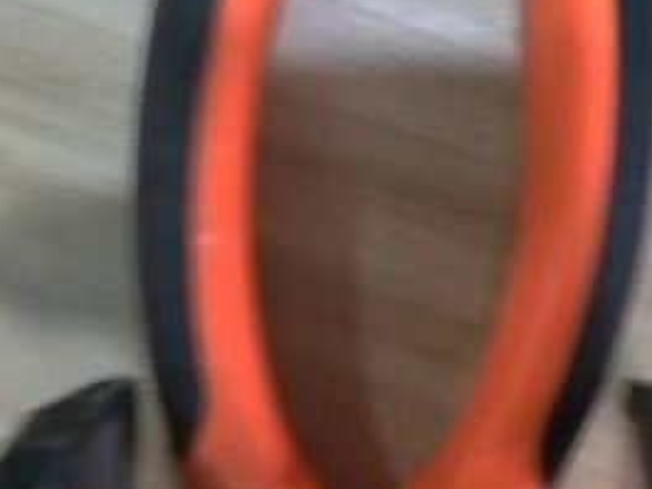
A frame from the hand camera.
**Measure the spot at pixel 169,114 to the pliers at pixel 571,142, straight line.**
4.2 cm

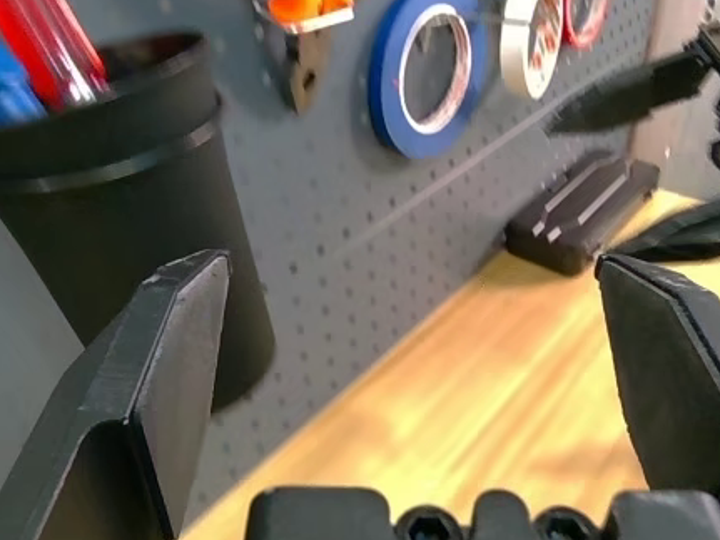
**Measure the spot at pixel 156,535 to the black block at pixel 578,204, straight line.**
60.8 cm

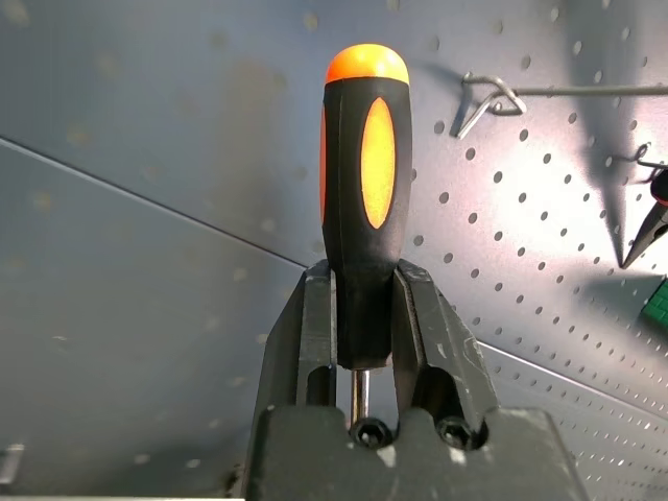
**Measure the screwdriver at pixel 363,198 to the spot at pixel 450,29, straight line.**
11.6 cm

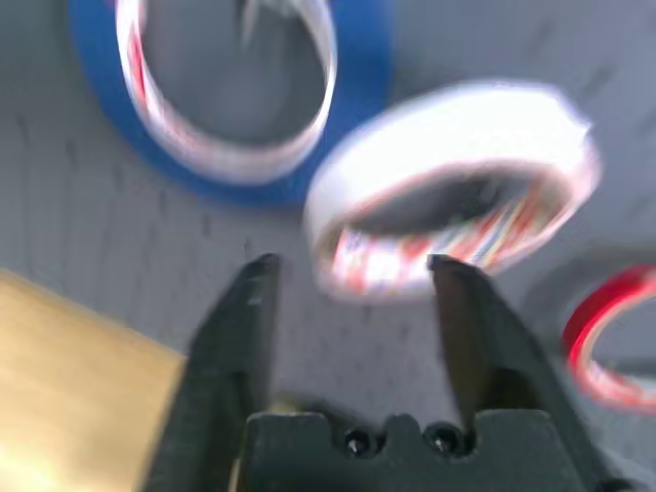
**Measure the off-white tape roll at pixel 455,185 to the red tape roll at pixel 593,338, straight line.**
9.8 cm

